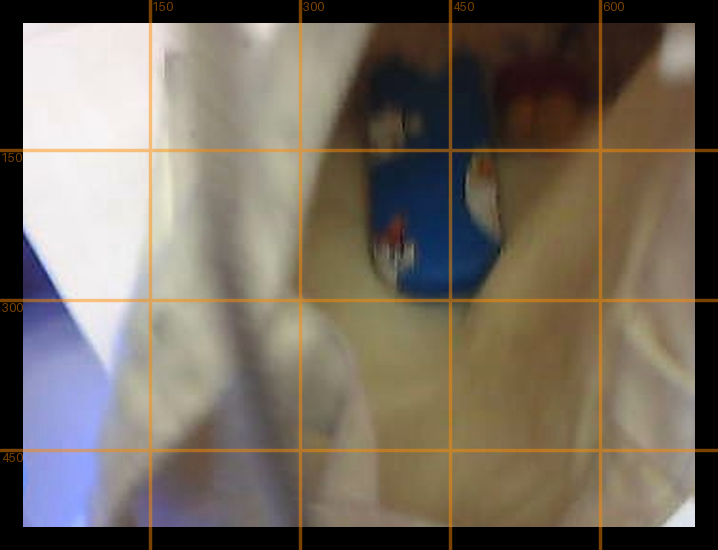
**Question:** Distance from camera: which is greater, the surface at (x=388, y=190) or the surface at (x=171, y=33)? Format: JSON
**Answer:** {"value": "surface at (x=171, y=33)"}

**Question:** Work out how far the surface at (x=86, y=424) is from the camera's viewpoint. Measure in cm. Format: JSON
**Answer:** {"value_cm": 121.4}

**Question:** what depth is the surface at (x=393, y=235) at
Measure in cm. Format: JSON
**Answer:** {"value_cm": 39.7}

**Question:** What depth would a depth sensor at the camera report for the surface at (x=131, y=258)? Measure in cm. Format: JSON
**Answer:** {"value_cm": 42.3}

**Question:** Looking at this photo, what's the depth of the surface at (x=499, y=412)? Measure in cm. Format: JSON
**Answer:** {"value_cm": 32.8}

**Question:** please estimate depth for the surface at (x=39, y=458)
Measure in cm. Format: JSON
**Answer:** {"value_cm": 118.4}

